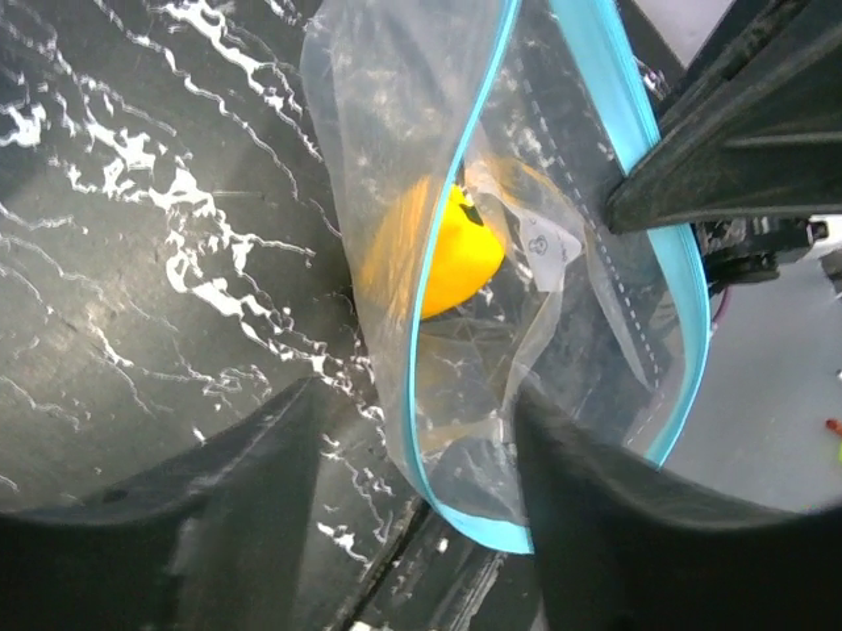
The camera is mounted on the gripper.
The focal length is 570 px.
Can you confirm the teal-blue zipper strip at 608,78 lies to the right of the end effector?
Yes
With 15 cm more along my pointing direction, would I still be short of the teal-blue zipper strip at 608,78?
No
